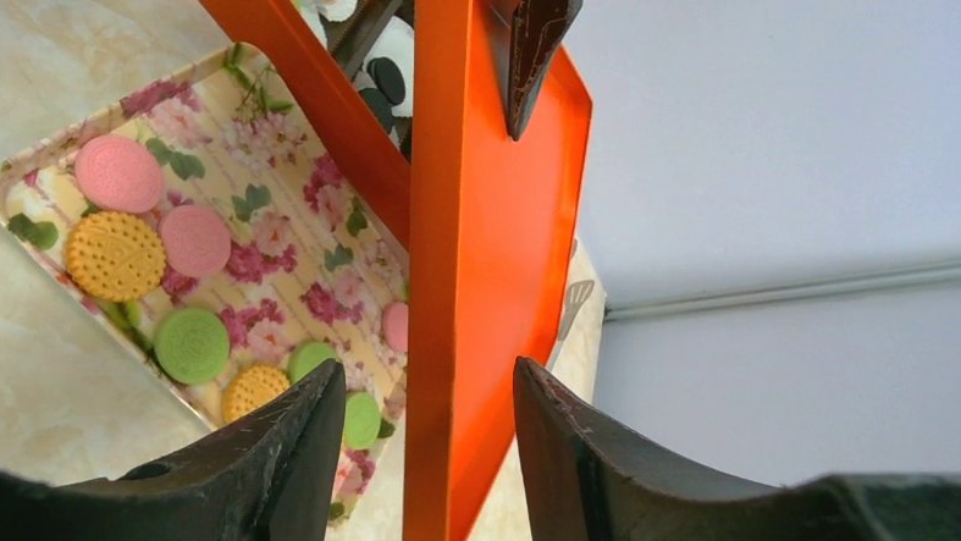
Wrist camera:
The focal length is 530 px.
If the image were rotated 180 degrees, which side would the floral tray at 308,283 be on, right or left?
1) right
2) left
Answer:
1
If the orange cookie at 114,247 were pushed a little toward the left edge of the frame, would it get farther from the centre?
1) no
2) yes
Answer:
2
For the slowest grab of the pink cookie at 117,171, should the gripper parked at the left or right edge of the picture be used?
1) left
2) right
Answer:
2
